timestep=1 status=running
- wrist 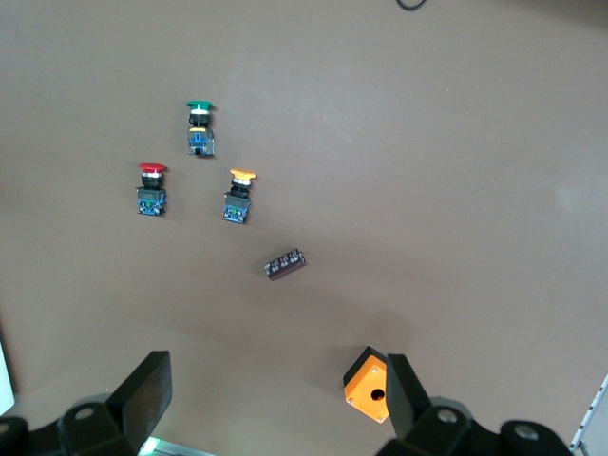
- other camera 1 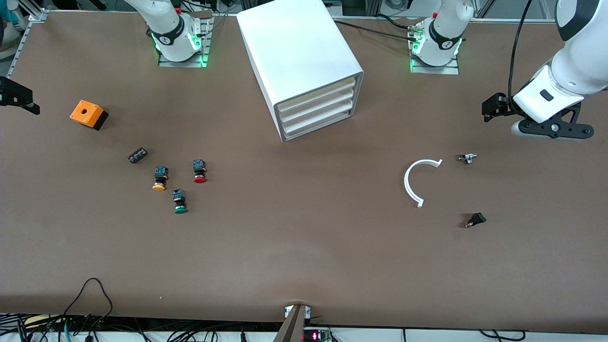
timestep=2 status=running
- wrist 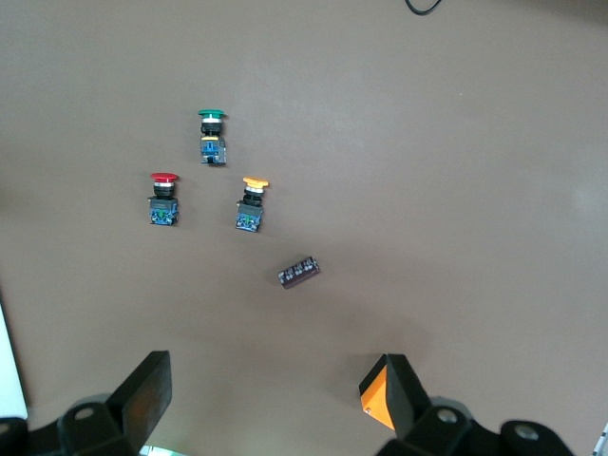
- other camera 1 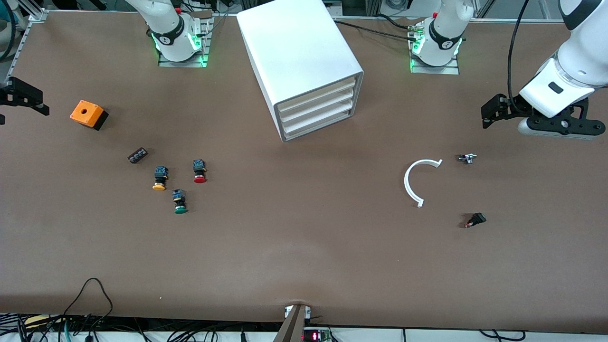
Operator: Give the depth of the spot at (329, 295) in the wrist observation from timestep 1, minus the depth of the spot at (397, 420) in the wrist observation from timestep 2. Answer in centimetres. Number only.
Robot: 48.5
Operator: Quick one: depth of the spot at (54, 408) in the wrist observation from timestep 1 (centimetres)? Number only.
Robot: 65.9
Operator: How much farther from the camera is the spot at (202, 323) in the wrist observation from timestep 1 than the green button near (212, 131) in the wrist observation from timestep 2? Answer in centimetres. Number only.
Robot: 8.2
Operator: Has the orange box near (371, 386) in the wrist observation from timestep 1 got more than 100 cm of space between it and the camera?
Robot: no
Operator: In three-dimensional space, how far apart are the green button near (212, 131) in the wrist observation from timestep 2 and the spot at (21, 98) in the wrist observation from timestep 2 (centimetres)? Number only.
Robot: 30.6
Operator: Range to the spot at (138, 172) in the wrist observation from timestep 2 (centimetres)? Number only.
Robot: 57.7
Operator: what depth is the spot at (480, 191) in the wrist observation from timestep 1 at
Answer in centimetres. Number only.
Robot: 57.7
